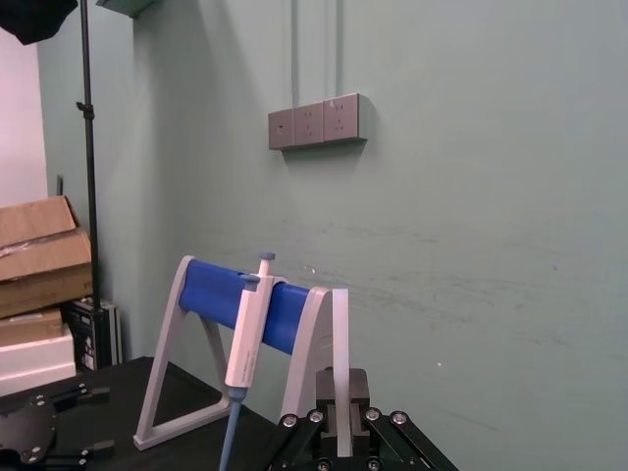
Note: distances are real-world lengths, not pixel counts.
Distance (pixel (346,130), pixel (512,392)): 0.56 m.
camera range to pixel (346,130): 0.77 m.
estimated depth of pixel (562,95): 0.56 m.
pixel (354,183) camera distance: 0.81 m.
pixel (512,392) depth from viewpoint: 0.64 m.
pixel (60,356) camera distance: 1.51 m.
